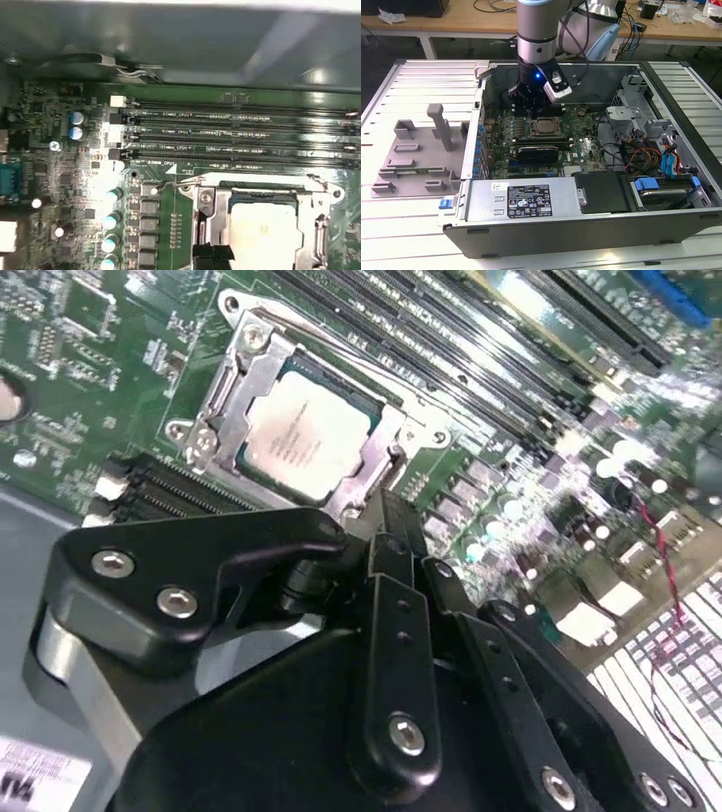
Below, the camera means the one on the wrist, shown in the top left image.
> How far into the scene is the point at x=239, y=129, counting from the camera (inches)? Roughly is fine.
8 in
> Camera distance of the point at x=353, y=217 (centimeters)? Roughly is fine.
20 cm
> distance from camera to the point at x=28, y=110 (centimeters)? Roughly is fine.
21 cm
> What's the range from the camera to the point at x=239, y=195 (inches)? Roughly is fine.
8 in
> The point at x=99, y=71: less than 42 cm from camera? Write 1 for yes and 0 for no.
1
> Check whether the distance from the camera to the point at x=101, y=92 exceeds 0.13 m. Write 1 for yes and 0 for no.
1
